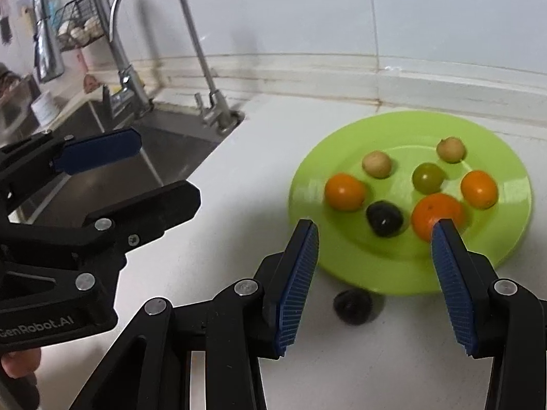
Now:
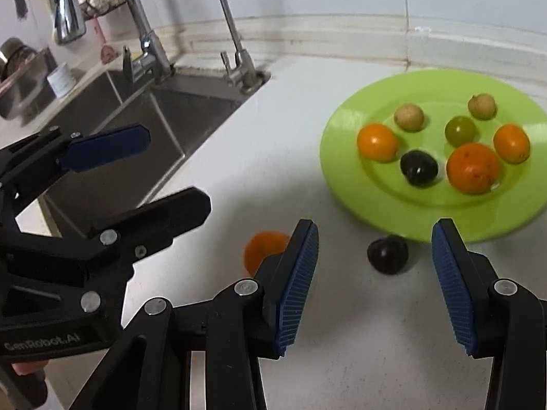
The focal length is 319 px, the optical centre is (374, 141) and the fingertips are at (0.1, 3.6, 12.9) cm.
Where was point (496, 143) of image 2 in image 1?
[463, 190]
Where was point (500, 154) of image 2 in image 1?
[468, 200]
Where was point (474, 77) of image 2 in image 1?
[444, 118]
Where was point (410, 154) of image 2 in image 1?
[376, 205]
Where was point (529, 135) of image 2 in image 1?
[496, 180]
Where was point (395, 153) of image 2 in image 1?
[362, 202]
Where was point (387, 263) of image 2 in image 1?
[353, 315]
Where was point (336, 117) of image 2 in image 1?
[308, 160]
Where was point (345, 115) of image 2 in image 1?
[315, 162]
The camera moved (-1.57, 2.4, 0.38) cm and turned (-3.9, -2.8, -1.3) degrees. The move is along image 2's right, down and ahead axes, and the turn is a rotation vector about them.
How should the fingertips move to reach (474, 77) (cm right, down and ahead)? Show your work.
In image 1: (444, 118)
Lens distortion: too large to triangulate
Depth ≈ 33.8 cm
Right of the camera ≈ 11.1 cm
Down from the camera ≈ -7.1 cm
From the fingertips = (right, down, depth) - fingertips = (11.1, -7.1, 33.8) - (0.1, 3.6, 12.9) = (11.0, -10.7, 20.9) cm
Would the fingertips close on that exact spot? no
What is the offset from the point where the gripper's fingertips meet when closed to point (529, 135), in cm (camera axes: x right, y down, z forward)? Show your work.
In image 1: (496, 180)
Lens distortion: too large to triangulate
Depth ≈ 27.1 cm
Right of the camera ≈ 14.3 cm
Down from the camera ≈ -0.6 cm
From the fingertips = (right, down, depth) - fingertips = (14.3, -0.6, 27.1) - (0.1, 3.6, 12.9) = (14.2, -4.2, 14.2) cm
Would the fingertips close on that exact spot? no
